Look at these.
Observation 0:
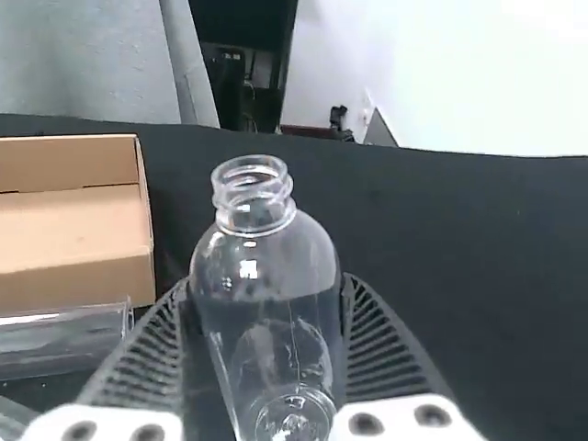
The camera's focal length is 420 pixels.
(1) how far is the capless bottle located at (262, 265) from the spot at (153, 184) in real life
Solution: About 0.301 m.
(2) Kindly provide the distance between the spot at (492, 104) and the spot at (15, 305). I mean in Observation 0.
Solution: About 0.734 m.
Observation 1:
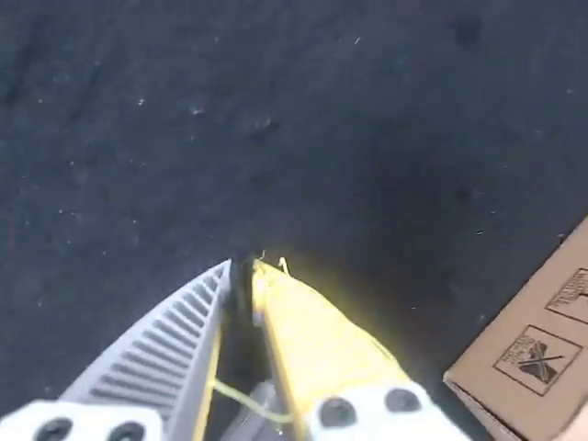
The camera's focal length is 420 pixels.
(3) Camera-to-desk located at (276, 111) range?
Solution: About 0.146 m.
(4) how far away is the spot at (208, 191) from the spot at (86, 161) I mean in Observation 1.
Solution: About 0.039 m.
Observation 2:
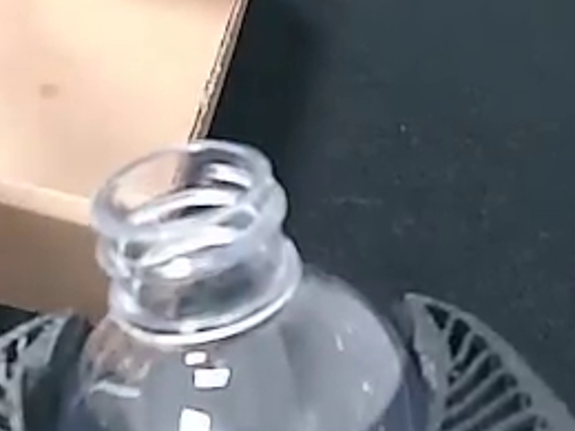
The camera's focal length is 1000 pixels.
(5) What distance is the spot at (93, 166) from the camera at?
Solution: About 0.296 m.
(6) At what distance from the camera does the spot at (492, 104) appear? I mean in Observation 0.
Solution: About 0.717 m.
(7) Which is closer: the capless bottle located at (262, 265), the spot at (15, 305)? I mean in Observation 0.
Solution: The capless bottle located at (262, 265).
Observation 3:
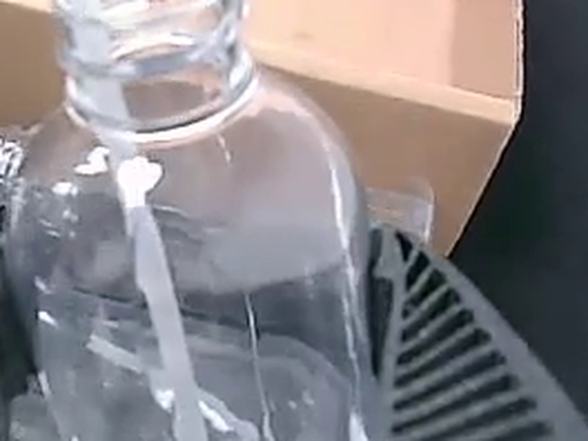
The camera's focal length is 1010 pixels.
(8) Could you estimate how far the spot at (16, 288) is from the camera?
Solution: About 0.119 m.
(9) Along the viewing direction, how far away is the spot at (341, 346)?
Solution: About 0.121 m.
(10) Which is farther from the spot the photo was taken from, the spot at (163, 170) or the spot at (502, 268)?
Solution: The spot at (502, 268).
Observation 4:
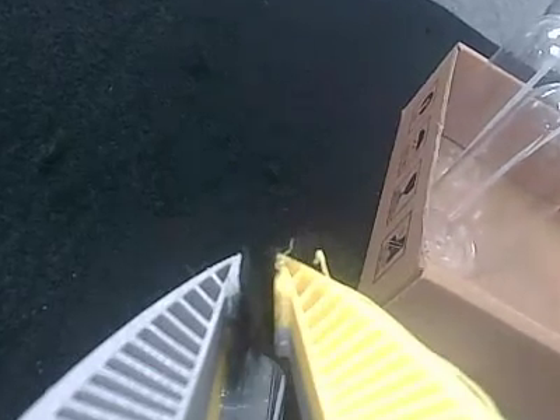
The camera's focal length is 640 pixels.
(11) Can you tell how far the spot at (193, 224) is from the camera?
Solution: About 0.251 m.
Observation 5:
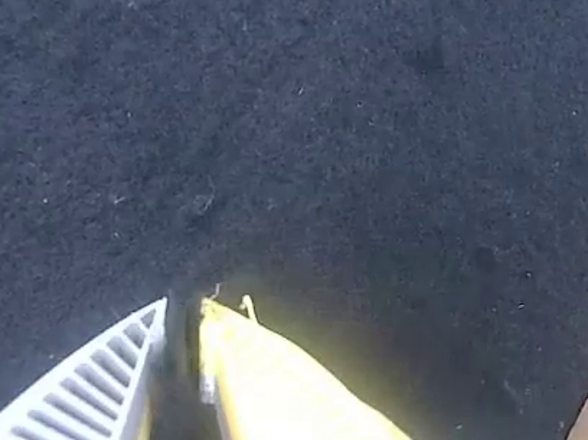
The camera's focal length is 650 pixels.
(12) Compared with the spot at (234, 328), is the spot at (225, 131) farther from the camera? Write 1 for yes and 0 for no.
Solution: 1
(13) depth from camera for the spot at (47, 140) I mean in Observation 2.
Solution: About 0.298 m.
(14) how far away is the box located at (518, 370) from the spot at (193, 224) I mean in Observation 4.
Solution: About 0.132 m.
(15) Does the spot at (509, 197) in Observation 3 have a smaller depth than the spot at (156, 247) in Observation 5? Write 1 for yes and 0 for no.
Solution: 0
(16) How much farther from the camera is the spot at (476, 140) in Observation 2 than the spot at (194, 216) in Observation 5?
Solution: 0.149 m.
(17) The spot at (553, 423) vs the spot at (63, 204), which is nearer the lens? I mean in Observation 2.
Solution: The spot at (553, 423).
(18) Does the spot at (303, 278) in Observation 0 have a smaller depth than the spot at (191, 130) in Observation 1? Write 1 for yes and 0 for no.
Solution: 1
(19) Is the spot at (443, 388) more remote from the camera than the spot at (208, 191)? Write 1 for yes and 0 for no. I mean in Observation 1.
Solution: 1
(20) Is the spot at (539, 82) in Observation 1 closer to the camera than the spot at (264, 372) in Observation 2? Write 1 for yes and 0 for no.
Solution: 0
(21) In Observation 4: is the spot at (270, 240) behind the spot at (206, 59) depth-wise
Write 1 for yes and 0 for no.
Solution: 0
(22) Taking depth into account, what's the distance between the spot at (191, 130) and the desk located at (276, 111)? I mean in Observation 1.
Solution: About 0.030 m.
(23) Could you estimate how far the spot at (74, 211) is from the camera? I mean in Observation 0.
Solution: About 0.351 m.
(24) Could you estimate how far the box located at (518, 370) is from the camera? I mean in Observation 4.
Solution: About 0.228 m.
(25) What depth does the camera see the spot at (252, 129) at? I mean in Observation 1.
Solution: About 0.145 m.
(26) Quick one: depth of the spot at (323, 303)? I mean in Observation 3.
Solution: About 0.119 m.
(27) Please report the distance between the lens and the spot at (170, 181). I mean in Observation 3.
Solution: About 0.111 m.
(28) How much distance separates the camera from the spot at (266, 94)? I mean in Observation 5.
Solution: About 0.186 m.
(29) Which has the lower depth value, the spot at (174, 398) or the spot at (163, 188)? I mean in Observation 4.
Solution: The spot at (174, 398).
